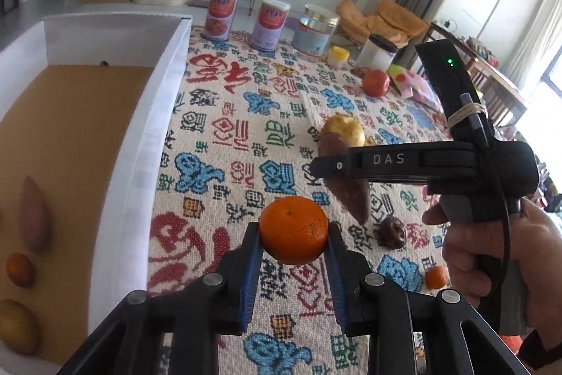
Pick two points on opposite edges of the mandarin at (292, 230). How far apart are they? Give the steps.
Physical size: about 2.9 cm
Edge pixels: (259, 230), (328, 230)
Apparent size = 328 - 259 = 69 px
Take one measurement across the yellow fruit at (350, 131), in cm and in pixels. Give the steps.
Physical size: about 6.1 cm
Edge pixels: (326, 120), (365, 138)
Apparent size = sqrt((365 - 326)^2 + (138 - 120)^2) = 43 px
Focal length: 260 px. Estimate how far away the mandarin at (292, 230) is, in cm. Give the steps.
Distance from the camera = focal length * physical size / apparent size = 260 * 2.9 / 69 = 10.9 cm
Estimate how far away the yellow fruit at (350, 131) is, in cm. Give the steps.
Distance from the camera = focal length * physical size / apparent size = 260 * 6.1 / 43 = 36.9 cm
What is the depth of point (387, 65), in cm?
61.7
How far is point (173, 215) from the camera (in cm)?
24.2
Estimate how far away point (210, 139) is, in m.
0.328
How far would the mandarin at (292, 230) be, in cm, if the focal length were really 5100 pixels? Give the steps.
Distance from the camera = focal length * physical size / apparent size = 5100 * 2.9 / 69 = 214.3 cm
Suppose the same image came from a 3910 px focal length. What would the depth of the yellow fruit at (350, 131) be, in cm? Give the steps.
Distance from the camera = focal length * physical size / apparent size = 3910 * 6.1 / 43 = 554.7 cm
